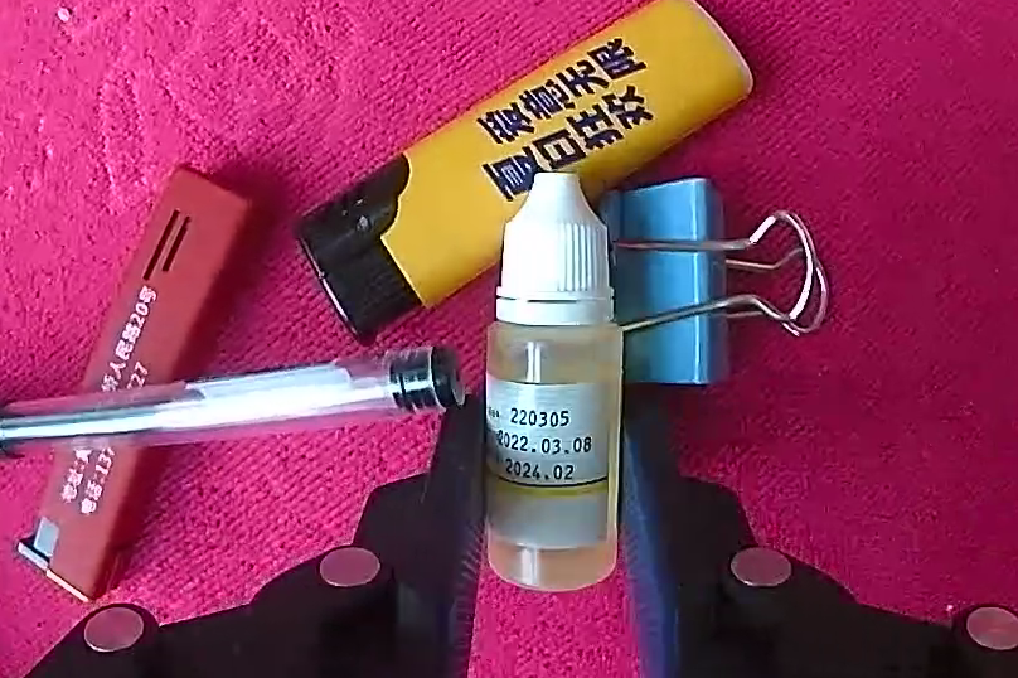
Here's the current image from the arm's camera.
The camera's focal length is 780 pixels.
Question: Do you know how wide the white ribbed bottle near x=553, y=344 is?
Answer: 1.9 centimeters

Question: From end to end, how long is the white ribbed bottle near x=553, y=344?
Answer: 6.2 centimeters

